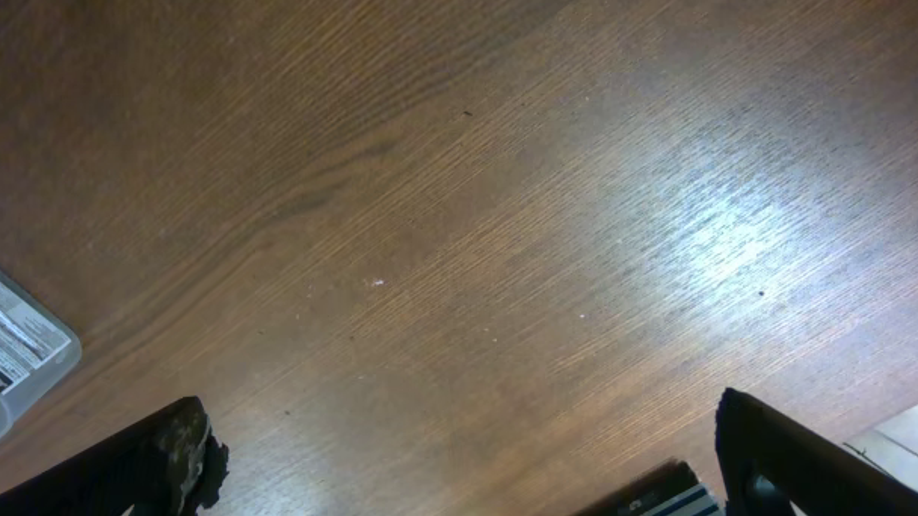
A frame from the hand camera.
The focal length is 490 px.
1. how far forward along the approach axis is the container near (23, 352) relative to the finger tips
Round it.
~0.15 meters
2. The container near (23, 352) on the left side of the tool?
yes
